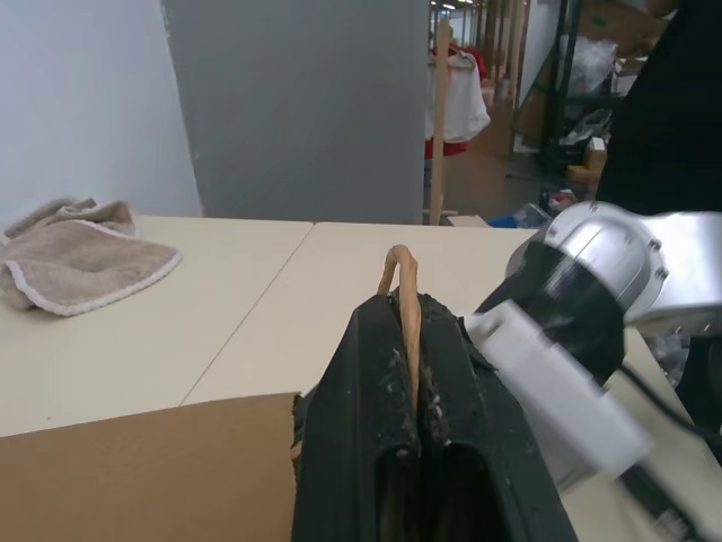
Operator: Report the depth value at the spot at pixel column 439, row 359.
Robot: about 0.067 meters
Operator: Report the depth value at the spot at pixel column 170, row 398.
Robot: about 0.355 meters
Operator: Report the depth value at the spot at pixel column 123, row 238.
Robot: about 0.579 meters
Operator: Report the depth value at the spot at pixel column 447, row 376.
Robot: about 0.064 meters
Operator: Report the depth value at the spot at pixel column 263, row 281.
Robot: about 0.521 meters
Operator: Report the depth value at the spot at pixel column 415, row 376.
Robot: about 0.066 meters
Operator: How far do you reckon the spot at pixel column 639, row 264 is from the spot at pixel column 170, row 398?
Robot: about 0.335 meters
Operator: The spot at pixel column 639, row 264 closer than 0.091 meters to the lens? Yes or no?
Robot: no
